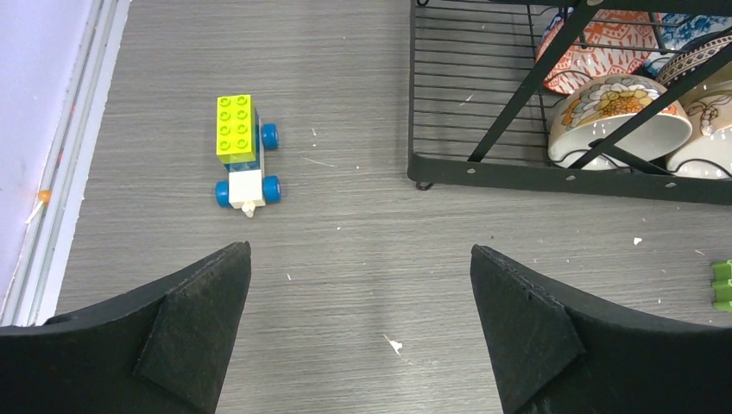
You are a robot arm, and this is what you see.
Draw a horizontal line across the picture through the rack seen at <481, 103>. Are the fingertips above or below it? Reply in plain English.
In the picture, the fingertips are below the rack seen at <481, 103>.
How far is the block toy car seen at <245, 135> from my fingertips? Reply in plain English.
Looks like 241 millimetres.
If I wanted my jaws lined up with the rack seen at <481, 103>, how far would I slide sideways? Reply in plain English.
Roughly 139 millimetres to the right for the rack.
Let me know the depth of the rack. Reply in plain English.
441 millimetres.
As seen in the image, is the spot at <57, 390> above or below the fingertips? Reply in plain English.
In the image, the spot at <57, 390> is below the fingertips.
